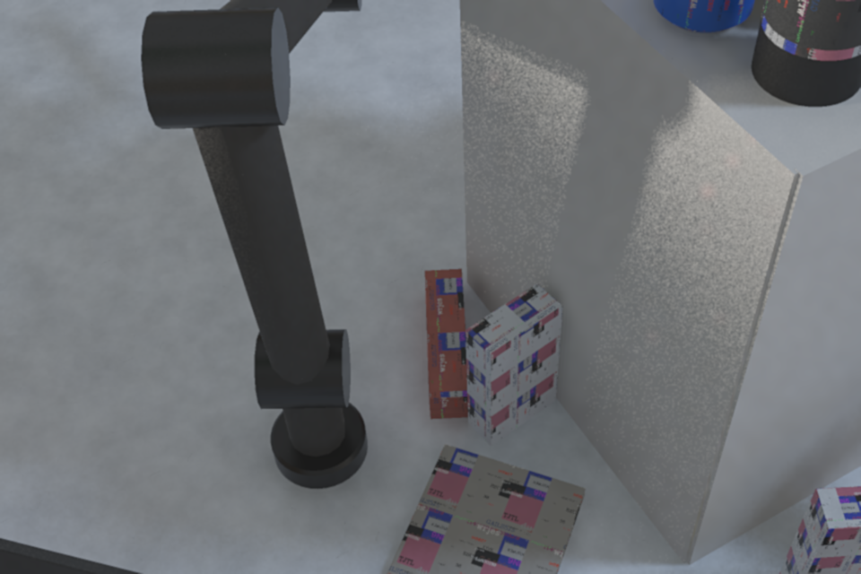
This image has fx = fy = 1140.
**distance from camera to the box seen at x=446, y=343 in millimetres? Number only.**
1299

**At what distance from the camera does the surface at x=538, y=548 appear in millimetres? Number only.**
1166

**Let me know the depth of the surface at x=560, y=354. [millimetres] Number only.**
1231

**Of the surface at x=773, y=219 and the surface at x=654, y=512, which one is farther from the camera?**
surface at x=654, y=512

**The box seen at x=446, y=343 and the surface at x=799, y=492: distance in millimetres? Number only.**
409

